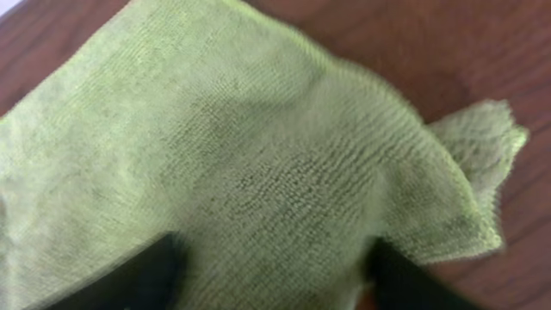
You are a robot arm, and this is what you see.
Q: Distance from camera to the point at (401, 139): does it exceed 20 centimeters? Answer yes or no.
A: no
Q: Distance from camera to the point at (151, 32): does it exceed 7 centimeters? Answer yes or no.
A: yes
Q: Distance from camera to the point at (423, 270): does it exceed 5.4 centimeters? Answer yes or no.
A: yes
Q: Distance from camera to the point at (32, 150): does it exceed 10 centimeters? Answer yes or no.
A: yes
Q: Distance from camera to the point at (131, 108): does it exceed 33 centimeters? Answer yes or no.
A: no
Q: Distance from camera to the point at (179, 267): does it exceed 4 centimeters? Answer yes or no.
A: yes
